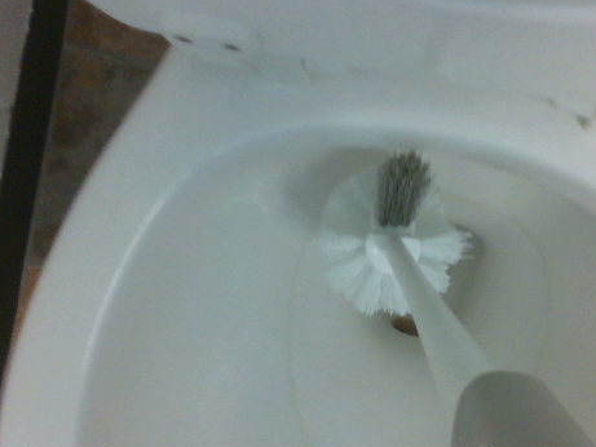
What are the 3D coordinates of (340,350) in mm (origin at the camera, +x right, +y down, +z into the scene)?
(29, 86, 529)

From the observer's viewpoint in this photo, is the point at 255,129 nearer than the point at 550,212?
Yes

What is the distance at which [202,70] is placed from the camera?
1.103ft

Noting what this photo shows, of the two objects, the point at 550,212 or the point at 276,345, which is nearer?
the point at 550,212

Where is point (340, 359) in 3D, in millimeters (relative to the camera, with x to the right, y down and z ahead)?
(29, 92, 527)

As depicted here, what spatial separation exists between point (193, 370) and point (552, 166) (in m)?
0.231

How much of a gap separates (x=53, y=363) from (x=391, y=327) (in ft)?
0.872

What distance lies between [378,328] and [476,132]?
24.6cm

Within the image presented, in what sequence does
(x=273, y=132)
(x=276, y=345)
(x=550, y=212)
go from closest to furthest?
(x=273, y=132), (x=550, y=212), (x=276, y=345)

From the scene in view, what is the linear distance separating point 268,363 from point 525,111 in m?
0.247

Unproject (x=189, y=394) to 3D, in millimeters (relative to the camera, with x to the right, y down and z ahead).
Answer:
(-61, 97, 447)

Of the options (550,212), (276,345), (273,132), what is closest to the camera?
(273,132)

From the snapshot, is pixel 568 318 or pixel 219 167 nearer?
pixel 219 167

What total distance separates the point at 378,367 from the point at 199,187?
9.25 inches

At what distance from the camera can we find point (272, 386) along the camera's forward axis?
494mm

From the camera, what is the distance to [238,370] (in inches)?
18.79

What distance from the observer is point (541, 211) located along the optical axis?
44.6cm

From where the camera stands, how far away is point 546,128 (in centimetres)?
32.3

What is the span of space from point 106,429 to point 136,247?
0.095 m

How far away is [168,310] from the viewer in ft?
1.323

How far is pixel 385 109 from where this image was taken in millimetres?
325

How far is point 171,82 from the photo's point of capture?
1.111 ft

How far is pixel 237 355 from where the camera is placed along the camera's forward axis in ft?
1.562
